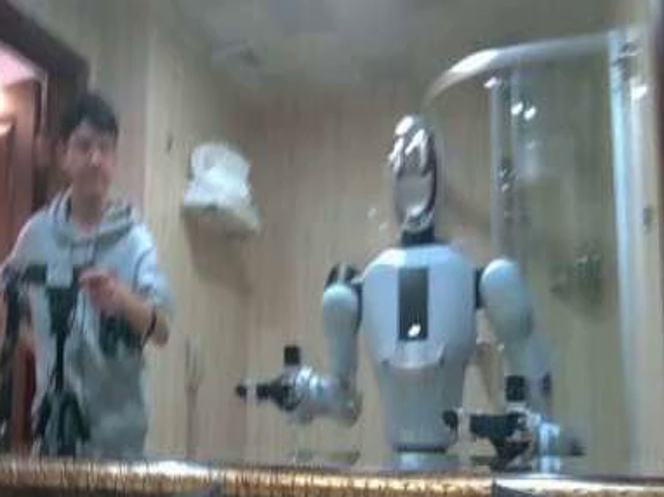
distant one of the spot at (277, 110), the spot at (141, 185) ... the spot at (277, 110)
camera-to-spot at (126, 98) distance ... 2.18 m
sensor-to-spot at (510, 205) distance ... 2.42 m
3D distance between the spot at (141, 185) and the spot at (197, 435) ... 0.79 m
